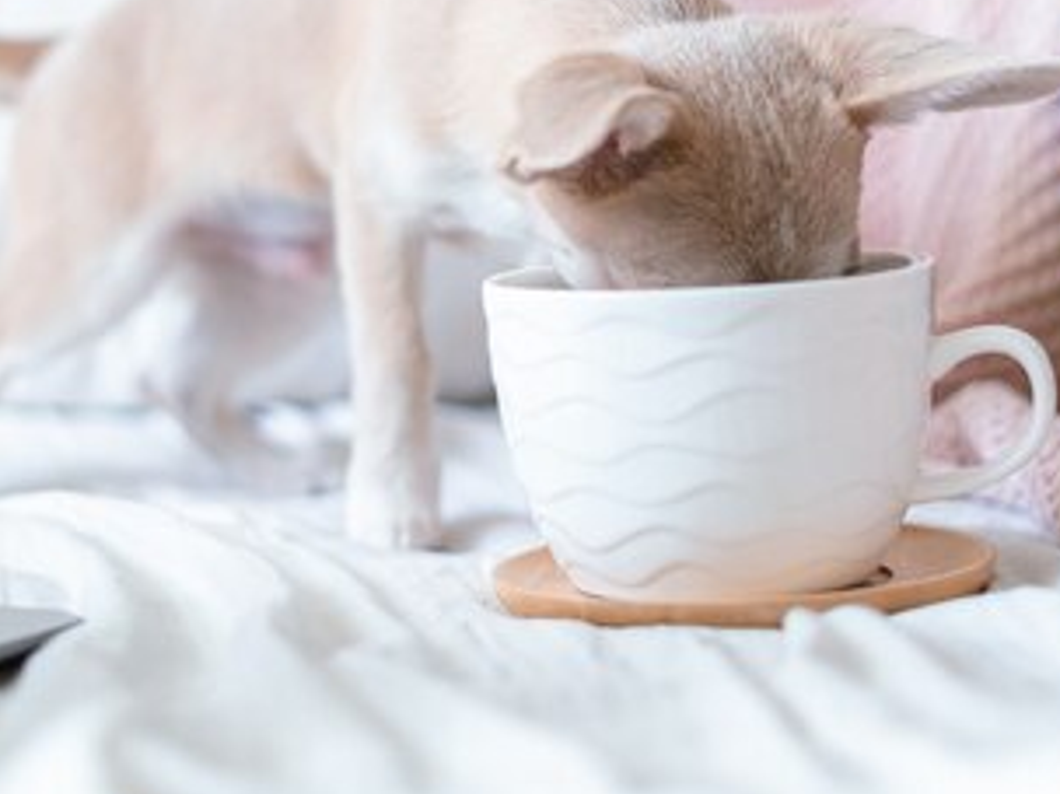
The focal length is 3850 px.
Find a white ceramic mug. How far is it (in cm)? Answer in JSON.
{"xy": [736, 424], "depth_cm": 100.1}
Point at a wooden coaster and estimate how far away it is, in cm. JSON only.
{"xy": [886, 592], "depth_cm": 101.4}
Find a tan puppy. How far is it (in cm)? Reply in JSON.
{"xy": [393, 141], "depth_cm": 119.9}
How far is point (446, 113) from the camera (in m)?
1.179
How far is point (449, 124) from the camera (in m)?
1.177
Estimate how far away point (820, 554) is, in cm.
101.8
